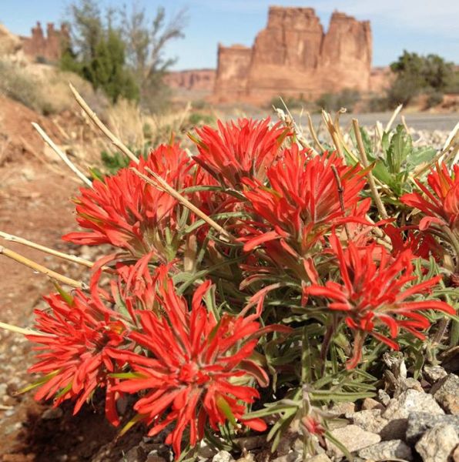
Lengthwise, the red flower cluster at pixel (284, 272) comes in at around 18 centimeters.
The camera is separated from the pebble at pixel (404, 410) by 32 centimeters.
